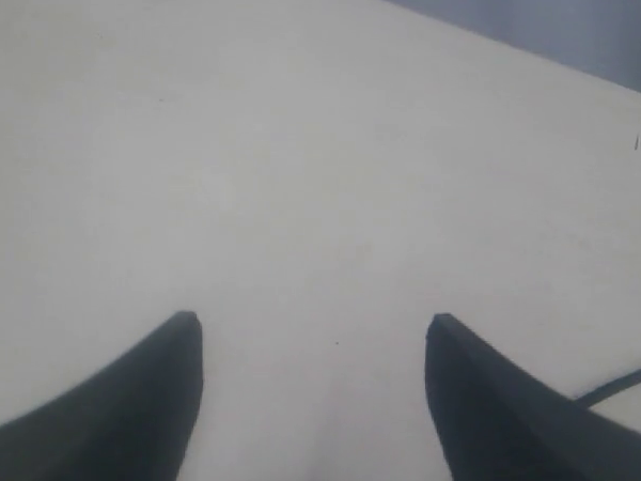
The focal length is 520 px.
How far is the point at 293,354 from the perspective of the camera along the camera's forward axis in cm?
29.4

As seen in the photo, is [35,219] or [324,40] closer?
[35,219]

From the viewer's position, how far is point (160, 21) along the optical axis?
1.407 ft

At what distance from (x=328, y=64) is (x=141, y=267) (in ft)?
0.794

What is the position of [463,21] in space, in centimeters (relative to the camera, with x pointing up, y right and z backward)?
(22.4, 14.6, -53.5)

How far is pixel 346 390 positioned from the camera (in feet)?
0.948

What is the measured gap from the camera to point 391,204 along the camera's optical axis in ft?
1.215

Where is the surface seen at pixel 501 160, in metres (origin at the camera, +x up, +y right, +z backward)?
(0.064, 0.145, -0.420)

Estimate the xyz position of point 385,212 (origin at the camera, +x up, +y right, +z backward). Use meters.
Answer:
(0.020, 0.045, -0.365)

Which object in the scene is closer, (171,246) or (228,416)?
(228,416)

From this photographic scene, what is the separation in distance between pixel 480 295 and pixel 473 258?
28mm

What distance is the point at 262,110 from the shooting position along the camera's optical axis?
39.7 centimetres

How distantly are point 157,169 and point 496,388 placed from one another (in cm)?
30.2

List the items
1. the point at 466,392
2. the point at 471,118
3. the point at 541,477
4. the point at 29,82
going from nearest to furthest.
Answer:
the point at 541,477 → the point at 466,392 → the point at 29,82 → the point at 471,118

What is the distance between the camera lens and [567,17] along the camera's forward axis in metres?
0.506

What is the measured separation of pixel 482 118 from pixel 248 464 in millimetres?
330

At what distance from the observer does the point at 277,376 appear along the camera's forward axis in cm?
28.6

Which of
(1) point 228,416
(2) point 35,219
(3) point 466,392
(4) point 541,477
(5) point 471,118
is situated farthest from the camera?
(5) point 471,118

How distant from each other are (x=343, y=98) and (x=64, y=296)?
0.253m

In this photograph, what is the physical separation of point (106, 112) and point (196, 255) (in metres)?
0.131

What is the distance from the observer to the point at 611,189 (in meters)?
0.427

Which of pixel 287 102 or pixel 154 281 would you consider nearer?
pixel 154 281

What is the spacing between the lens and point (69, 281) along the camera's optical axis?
0.291 metres
